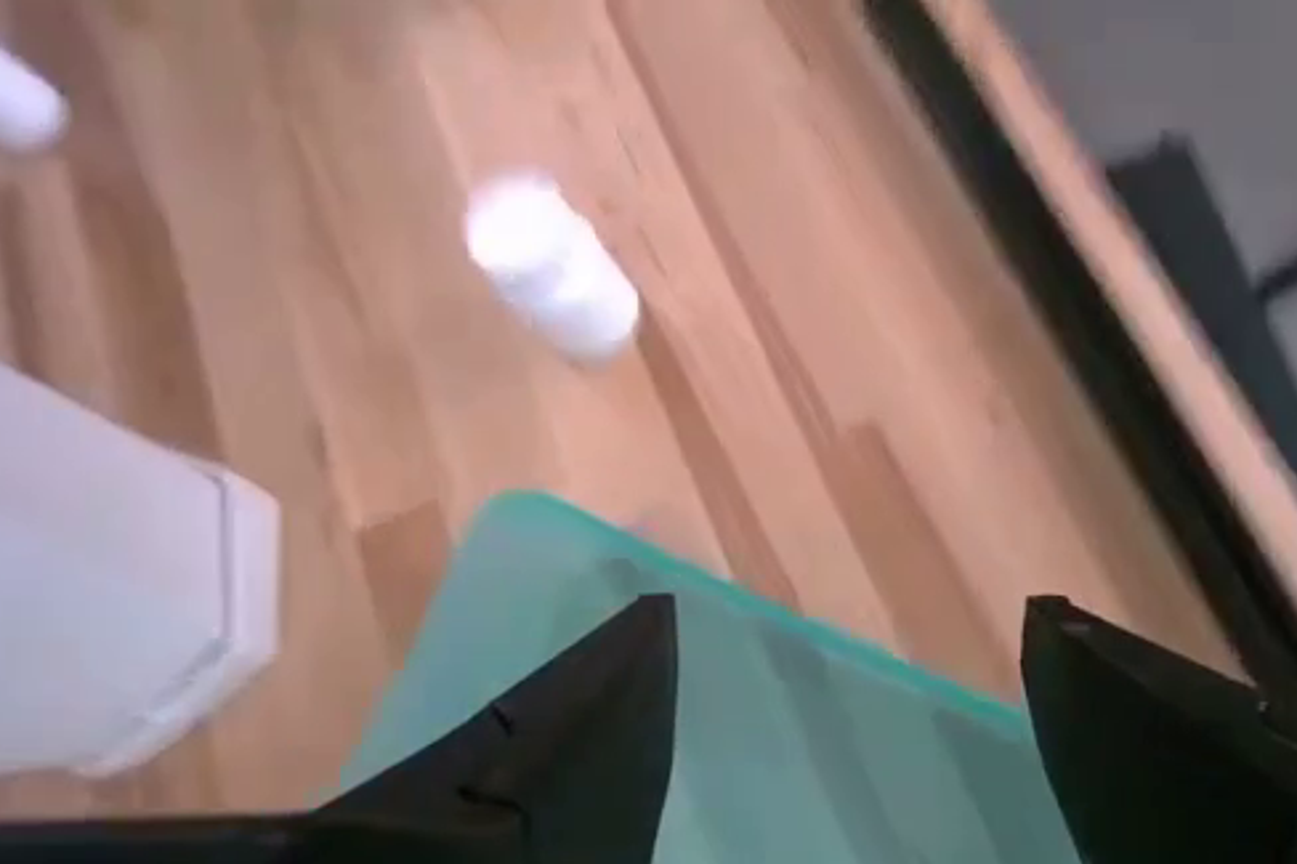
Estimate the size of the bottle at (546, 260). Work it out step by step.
Actual size ≈ 7.9 cm
Opposite edges: (480, 189), (626, 347)
Apparent size = sqrt((626 - 480)^2 + (347 - 189)^2) = 215 px
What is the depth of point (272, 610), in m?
0.332
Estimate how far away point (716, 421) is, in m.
0.323
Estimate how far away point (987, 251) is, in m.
0.320
